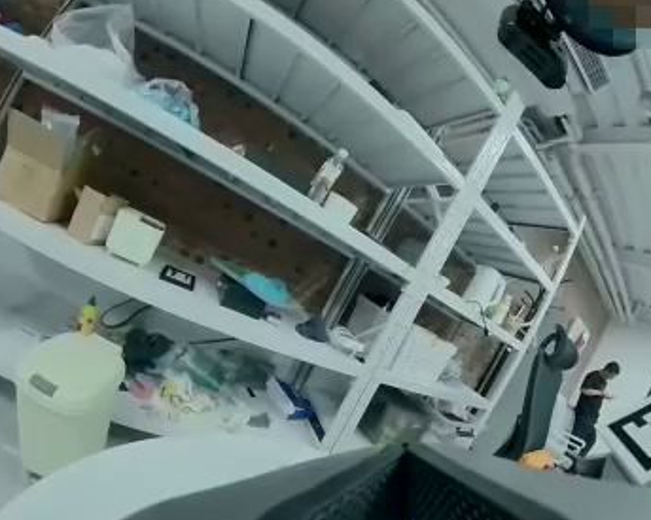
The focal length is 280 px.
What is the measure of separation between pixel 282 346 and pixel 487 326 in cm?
97.4

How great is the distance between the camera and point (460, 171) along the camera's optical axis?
1727mm

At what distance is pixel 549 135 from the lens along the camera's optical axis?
5.604ft

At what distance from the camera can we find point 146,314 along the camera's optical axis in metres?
1.249

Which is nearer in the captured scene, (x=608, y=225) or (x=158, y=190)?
(x=158, y=190)

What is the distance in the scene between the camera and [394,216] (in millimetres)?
1589

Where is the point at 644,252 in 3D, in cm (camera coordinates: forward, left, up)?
(204.3, -363.3, 23.2)

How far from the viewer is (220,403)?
40.09 inches

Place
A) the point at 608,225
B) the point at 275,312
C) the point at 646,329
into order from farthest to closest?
the point at 646,329 → the point at 608,225 → the point at 275,312

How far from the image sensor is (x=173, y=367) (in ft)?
3.384

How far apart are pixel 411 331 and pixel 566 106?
1.794 m

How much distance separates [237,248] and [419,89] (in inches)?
47.04

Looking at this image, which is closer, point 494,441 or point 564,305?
point 494,441

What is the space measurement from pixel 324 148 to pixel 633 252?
12.042 feet

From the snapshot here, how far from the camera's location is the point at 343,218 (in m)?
0.925

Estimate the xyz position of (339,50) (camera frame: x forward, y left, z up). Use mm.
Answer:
(1352, -26, 1098)

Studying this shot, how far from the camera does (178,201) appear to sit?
1.327m

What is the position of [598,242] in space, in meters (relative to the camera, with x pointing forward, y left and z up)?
(2.138, -2.812, 0.277)

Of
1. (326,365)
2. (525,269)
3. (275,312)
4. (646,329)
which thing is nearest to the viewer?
(326,365)

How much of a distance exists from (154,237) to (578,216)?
3120 mm

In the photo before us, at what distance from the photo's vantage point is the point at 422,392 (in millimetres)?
1135

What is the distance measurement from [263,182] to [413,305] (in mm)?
683
